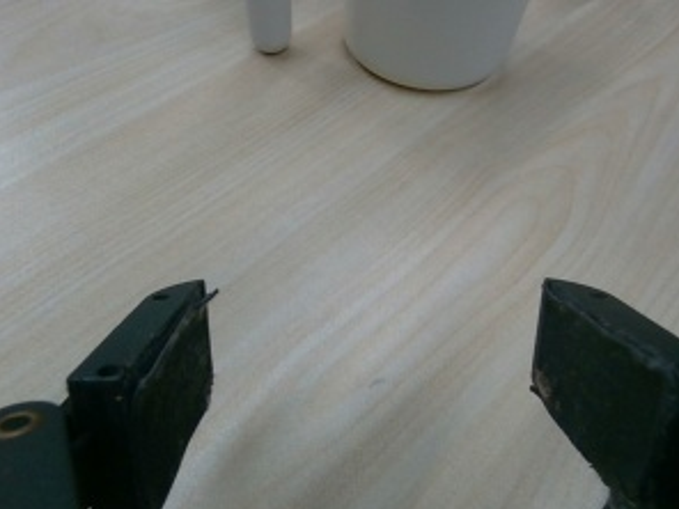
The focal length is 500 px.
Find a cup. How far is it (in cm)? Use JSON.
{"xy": [430, 42], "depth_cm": 18.2}
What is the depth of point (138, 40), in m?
0.213
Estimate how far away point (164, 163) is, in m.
0.174
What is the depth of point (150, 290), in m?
0.146
